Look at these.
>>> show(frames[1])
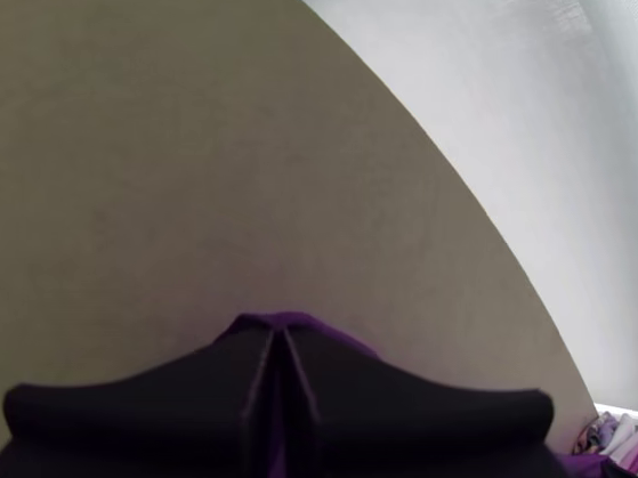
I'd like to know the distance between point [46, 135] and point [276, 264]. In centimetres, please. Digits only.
12.6
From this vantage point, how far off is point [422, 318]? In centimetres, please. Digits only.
25.8
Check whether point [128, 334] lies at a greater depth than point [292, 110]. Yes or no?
no
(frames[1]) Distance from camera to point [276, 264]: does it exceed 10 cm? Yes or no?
yes
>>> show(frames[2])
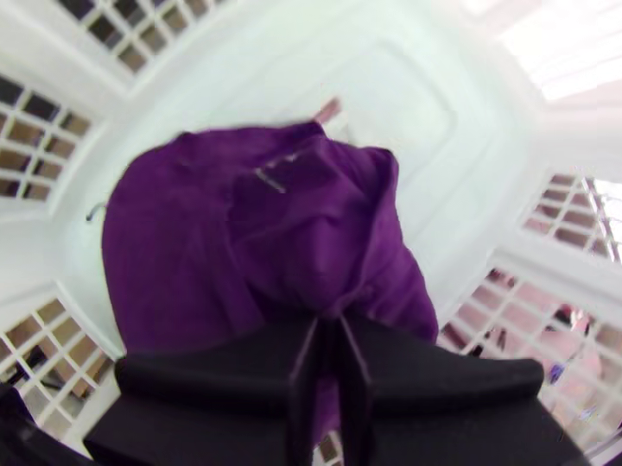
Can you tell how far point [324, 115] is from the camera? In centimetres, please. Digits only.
22.1
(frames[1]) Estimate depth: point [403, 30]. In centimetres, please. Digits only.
26.2
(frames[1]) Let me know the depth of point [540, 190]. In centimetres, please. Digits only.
33.3
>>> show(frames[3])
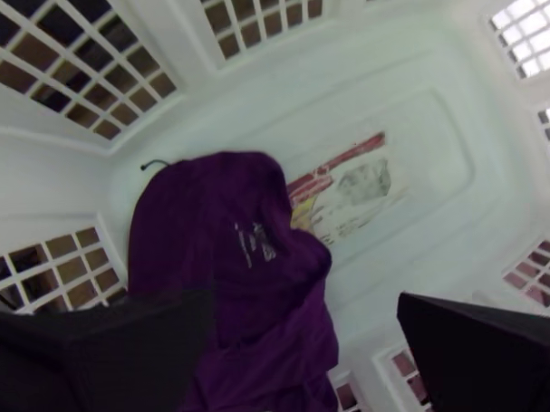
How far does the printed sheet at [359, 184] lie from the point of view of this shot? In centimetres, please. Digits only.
28.5
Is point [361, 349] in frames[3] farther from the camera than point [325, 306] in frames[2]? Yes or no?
yes
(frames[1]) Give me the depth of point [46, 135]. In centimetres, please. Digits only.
13.4
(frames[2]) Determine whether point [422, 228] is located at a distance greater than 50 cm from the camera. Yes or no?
no
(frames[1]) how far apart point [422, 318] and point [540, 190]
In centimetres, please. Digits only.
18.9
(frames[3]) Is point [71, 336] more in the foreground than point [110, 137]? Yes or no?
yes
